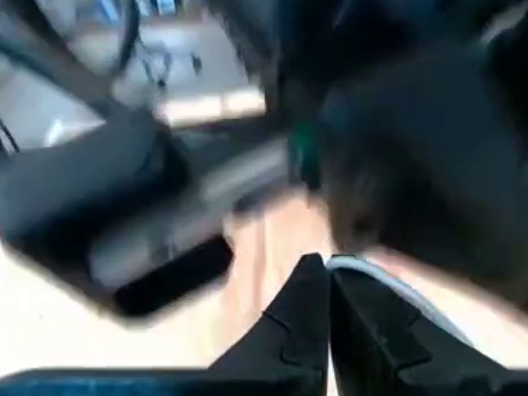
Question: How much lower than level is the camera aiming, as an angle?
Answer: 35 deg

